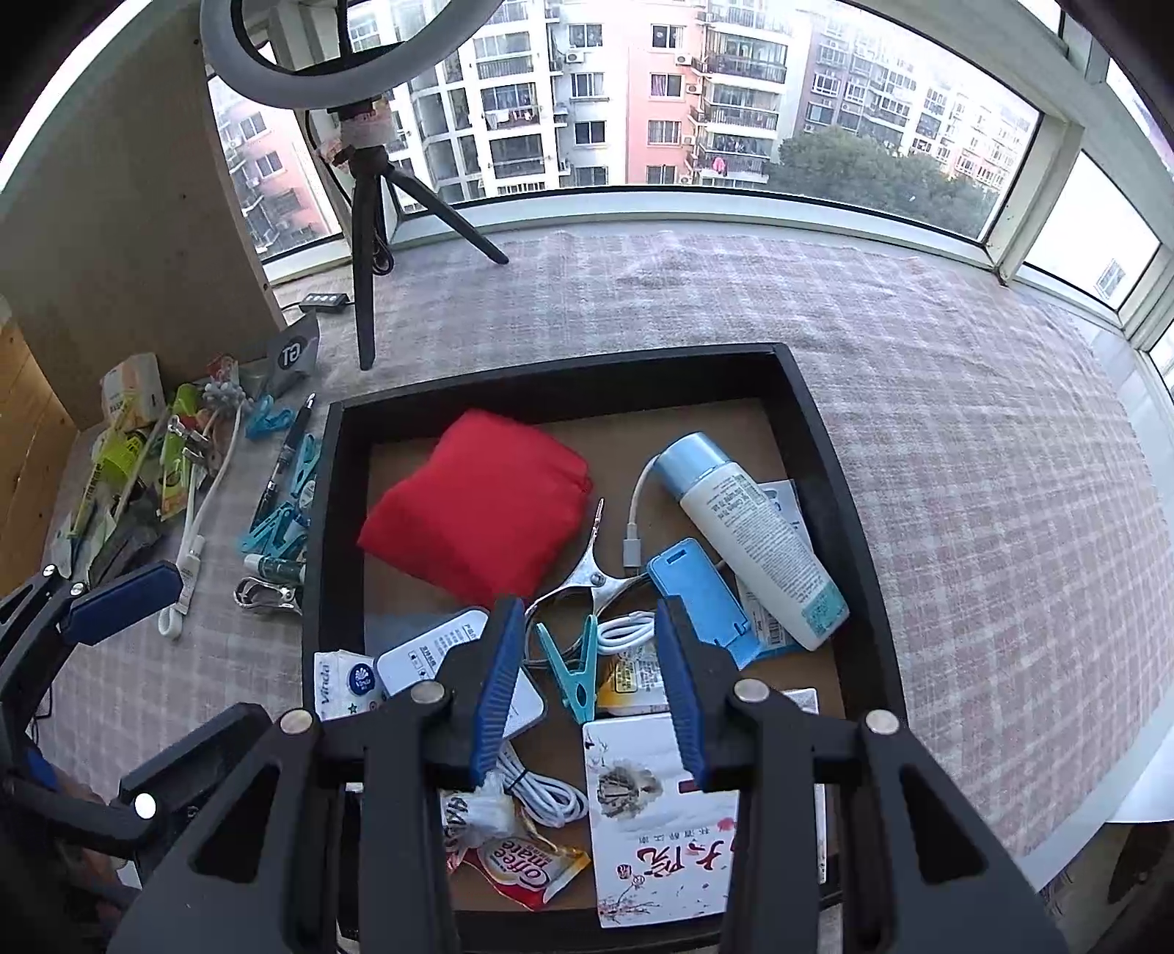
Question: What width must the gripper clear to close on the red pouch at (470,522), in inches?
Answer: about 3.7 in

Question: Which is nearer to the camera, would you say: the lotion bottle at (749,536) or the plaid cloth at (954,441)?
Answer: the lotion bottle

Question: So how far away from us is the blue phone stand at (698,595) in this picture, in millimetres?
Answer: about 232 mm

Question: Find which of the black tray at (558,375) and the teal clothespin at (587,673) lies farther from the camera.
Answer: the black tray

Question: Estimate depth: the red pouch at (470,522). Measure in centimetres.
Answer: about 22.8 cm

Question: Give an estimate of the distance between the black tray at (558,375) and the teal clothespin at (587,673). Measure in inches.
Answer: about 7.0 in

